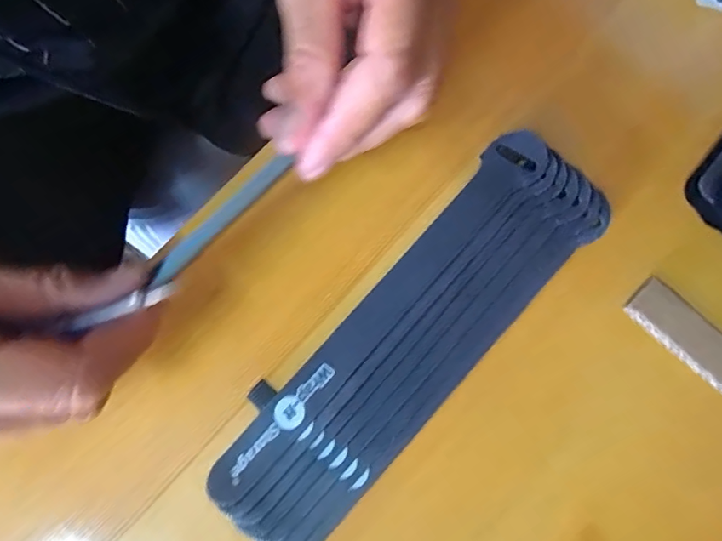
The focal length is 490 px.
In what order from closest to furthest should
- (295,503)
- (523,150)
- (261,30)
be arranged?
(295,503), (523,150), (261,30)

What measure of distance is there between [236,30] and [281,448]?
275 mm

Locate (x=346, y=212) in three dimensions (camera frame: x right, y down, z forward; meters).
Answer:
(-0.007, -0.026, 0.220)

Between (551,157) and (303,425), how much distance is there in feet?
0.510

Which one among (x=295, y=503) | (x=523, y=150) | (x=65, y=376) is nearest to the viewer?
(x=65, y=376)

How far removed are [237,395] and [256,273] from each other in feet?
0.171

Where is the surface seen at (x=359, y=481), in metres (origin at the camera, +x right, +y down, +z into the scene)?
(-0.001, 0.084, 0.196)

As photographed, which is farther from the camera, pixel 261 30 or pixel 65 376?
pixel 261 30

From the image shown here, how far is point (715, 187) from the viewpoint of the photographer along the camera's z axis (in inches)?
7.87

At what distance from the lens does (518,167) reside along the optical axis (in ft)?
0.708

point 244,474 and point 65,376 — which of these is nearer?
point 65,376

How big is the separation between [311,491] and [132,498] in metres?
0.075

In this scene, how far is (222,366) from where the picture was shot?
20.8cm

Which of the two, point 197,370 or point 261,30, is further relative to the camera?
point 261,30

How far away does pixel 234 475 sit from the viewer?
0.196 meters

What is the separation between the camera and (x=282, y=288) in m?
0.214

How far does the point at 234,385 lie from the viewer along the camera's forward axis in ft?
0.676

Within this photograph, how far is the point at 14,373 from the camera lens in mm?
143

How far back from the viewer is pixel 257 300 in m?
0.213

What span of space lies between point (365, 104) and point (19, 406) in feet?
0.447

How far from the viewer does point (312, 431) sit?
197 mm

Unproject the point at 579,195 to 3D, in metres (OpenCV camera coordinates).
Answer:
(0.095, -0.033, 0.211)

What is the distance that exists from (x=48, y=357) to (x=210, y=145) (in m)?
0.325
